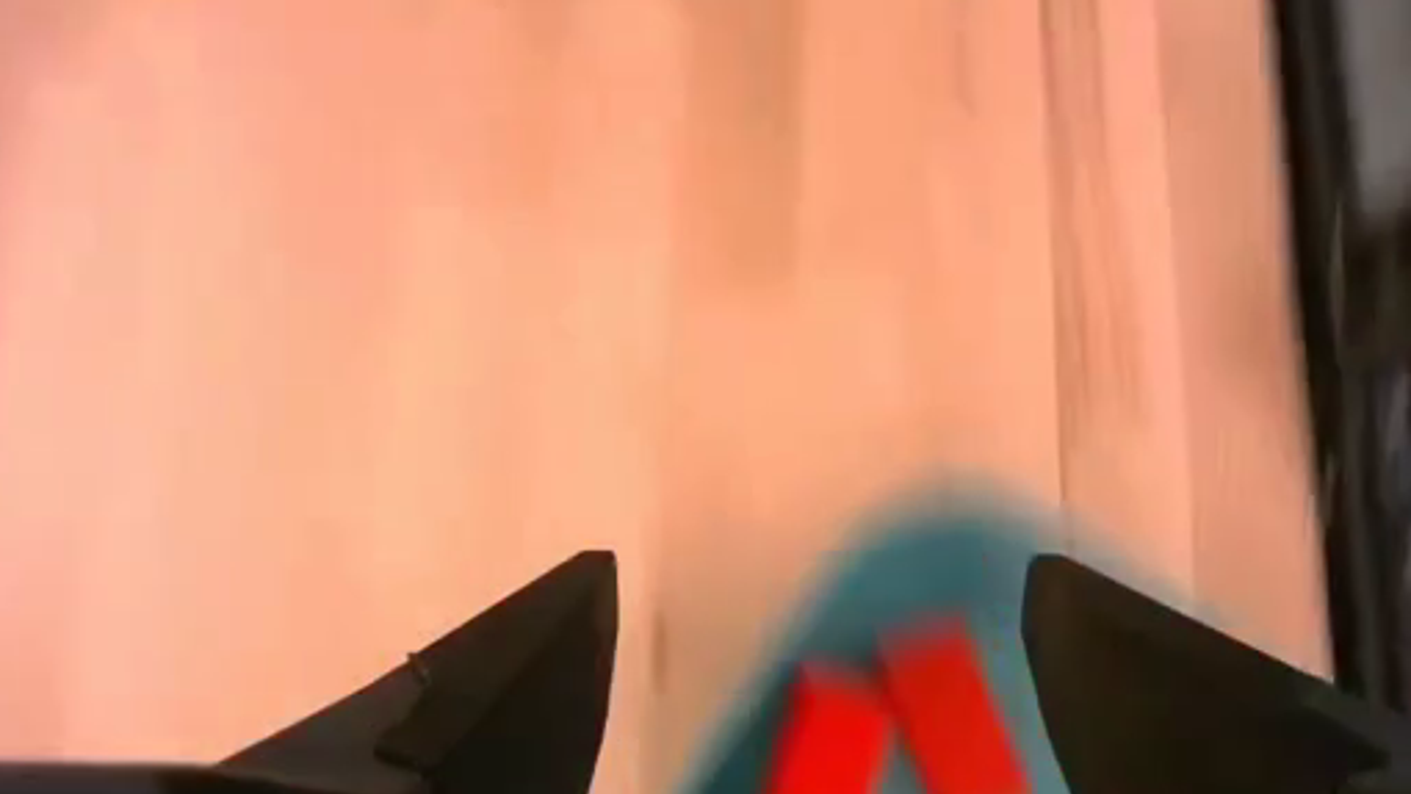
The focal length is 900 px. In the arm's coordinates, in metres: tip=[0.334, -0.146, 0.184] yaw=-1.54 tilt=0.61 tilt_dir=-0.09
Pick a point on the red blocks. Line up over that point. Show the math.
Red blocks: pixel (950, 728)
Going straight down, the gripper lands at: (719, 656)
Offset right in the image ≈ 0.077 m
Offset up in the image ≈ -0.024 m
Image right, in the arm's axes = (cos(yaw), sin(yaw)) = (cos(-1.54), sin(-1.54)) = (0.031, -1.000)
Image up, in the arm's axes = (-sin(yaw), cos(yaw)) = (1.000, 0.031)
Move = offset right × image right + offset up × image up = 0.077 × (0.031, -1.000) + (-0.024) × (1.000, 0.031) = (-0.022, -0.078) m
New position = tip + move = (0.334, -0.146) + (-0.022, -0.078) = (0.312, -0.224) m
Length of the move = √((-0.022)² + (-0.078)²) = 0.081 m
Lined up already (within 0.02 m)? 0.081 ≥ 0.02, so no
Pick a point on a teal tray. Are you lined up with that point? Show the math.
Teal tray: pixel (953, 529)
Going straight down, the gripper lands at: (719, 656)
Offset right in the image ≈ 0.080 m
Offset up in the image ≈ 0.043 m
Image right, in the arm's axes = (cos(yaw), sin(yaw)) = (cos(-1.54), sin(-1.54)) = (0.031, -1.000)
Image up, in the arm's axes = (-sin(yaw), cos(yaw)) = (1.000, 0.031)
Move = offset right × image right + offset up × image up = 0.080 × (0.031, -1.000) + 0.043 × (1.000, 0.031) = (0.045, -0.079) m
New position = tip + move = (0.334, -0.146) + (0.045, -0.079) = (0.379, -0.225) m
Length of the move = √(0.045² + (-0.079)²) = 0.091 m
Lined up (within 0.02 m)? 0.091 ≥ 0.02, so no
